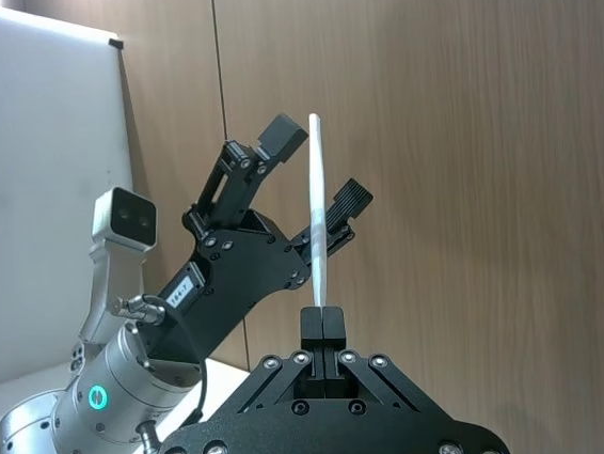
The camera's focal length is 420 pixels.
1. Say the depth of pixel (226, 84).
Around 60.6 cm
2. Relative to the camera, is pixel (45, 283) farther off than pixel (250, 186)?
Yes
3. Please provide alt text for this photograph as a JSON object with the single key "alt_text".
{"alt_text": "A black gripper holds a slender white object upright, with a second robotic arm and its open gripper behind it."}
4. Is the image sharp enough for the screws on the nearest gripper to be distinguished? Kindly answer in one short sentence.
Yes, the image is sharp enough for the individual screws to be distinguished.
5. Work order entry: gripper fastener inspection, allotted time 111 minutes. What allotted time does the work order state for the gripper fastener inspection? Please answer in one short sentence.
The allotted time is 111 minutes.
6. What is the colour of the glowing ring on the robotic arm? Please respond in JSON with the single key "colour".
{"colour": "turquoise"}
7. Distance from camera: which is greater, the white board seen at (37, 161) or pixel (165, 452)?
The white board seen at (37, 161)
